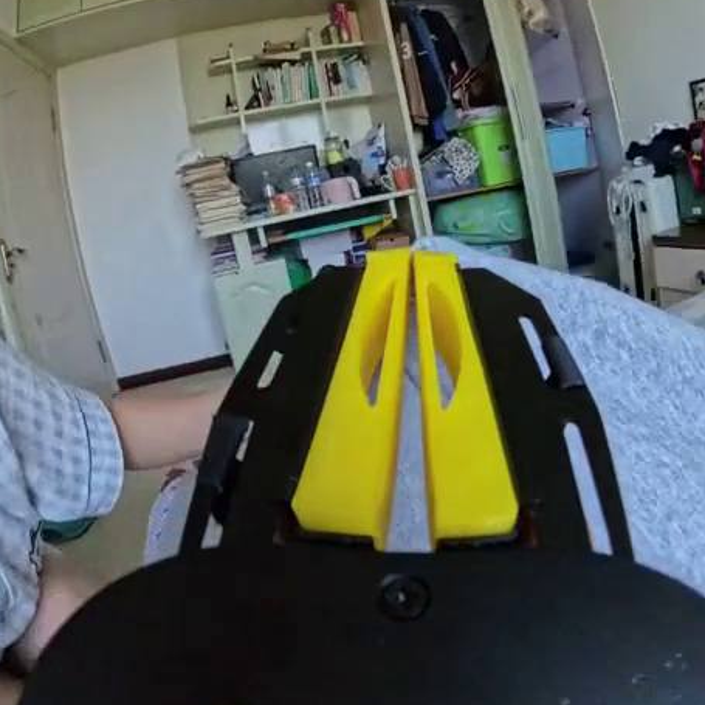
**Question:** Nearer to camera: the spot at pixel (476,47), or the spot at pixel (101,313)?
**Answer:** the spot at pixel (476,47)

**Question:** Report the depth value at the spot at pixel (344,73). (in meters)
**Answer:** about 2.76 m

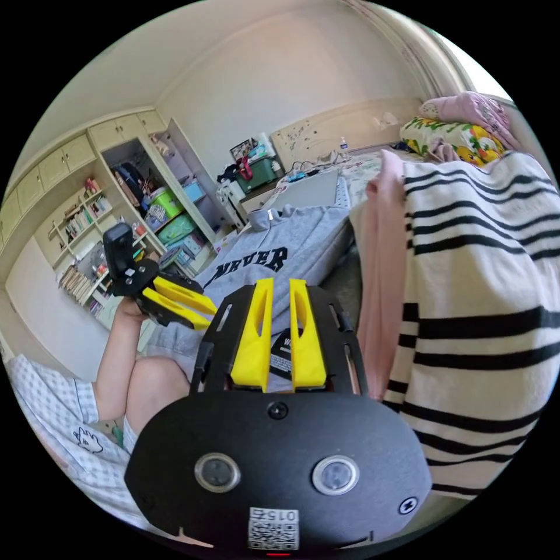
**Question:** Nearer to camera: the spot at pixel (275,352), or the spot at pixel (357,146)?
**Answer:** the spot at pixel (275,352)

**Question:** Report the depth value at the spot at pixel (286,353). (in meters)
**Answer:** about 0.28 m

